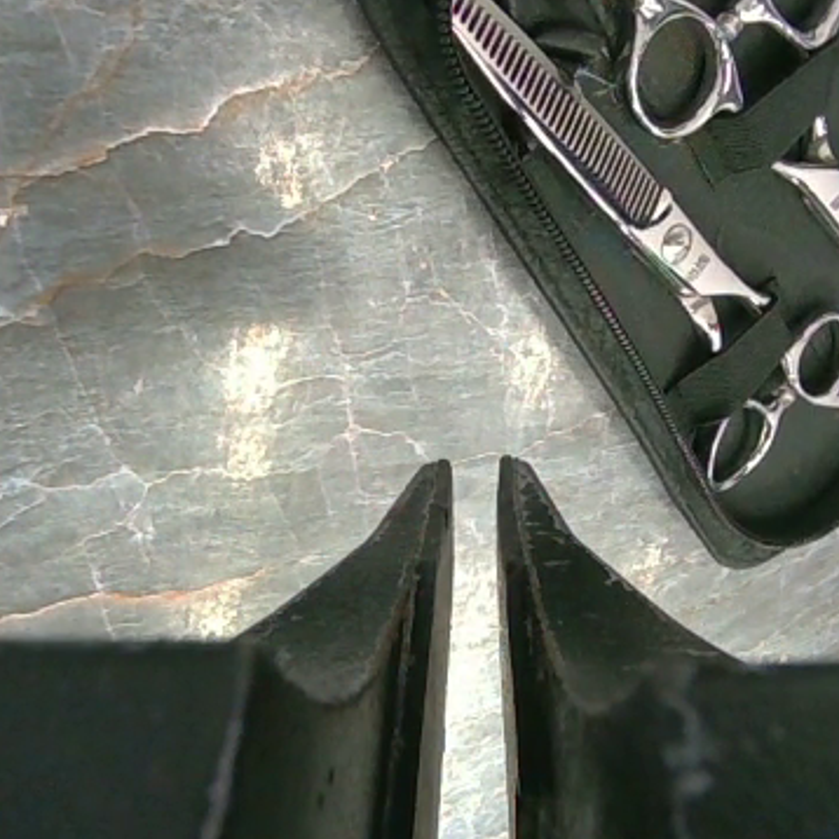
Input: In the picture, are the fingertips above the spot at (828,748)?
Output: Yes.
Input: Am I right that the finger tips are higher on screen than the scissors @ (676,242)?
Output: No.
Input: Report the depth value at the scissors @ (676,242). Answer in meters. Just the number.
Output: 0.191
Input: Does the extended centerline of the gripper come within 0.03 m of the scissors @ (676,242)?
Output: No.
